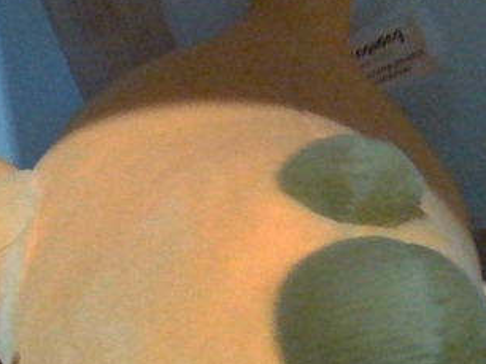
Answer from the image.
Given pixel 83,252 and pixel 369,175, return the one closer to the camera.

pixel 369,175

What's the distance to the plush toy located at 269,355 from the camera position? (in inches)

2.8

How far are pixel 83,252 and pixel 210,204 from each other? (in inches)

1.0

Is pixel 390,331 nearer the camera than pixel 8,299 is? Write 1 for yes and 0 for no.

1

